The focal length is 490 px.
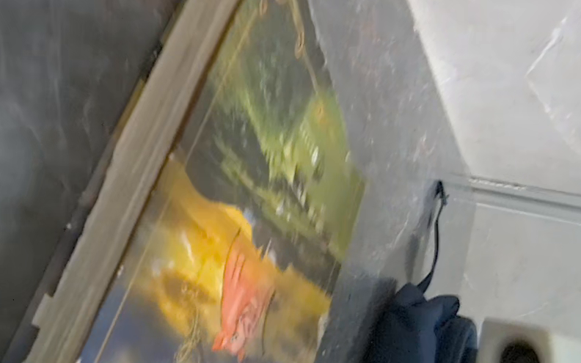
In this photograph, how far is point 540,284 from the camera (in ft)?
2.876

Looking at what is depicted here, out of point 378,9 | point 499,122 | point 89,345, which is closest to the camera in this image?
point 89,345

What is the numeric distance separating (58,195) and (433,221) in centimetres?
47.5

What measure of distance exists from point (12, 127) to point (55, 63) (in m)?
0.015

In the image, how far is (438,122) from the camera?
465 mm

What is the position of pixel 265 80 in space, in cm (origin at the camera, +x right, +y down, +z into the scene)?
(-0.8, -2.6, 13.5)

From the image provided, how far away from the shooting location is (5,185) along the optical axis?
82 mm

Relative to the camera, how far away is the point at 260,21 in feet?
0.415

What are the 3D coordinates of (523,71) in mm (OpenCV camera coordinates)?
(186, -89, 477)

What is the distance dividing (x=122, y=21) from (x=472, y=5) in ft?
1.104

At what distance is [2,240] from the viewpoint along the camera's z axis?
0.084 meters

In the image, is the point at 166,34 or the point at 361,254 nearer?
the point at 166,34

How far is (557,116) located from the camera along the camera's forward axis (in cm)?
56.4

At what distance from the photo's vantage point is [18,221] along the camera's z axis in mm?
87

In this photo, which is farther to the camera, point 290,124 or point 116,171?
point 290,124

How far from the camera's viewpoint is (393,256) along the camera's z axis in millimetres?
402

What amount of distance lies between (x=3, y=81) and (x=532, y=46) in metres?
0.431

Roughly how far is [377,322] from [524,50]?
0.231 metres

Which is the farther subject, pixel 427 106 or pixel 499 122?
pixel 499 122

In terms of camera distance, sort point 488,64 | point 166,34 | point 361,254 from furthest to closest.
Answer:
point 488,64
point 361,254
point 166,34

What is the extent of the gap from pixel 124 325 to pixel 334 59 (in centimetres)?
15.6

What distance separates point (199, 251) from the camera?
0.119 m

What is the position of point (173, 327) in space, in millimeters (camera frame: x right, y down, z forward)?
(-28, 32, 115)
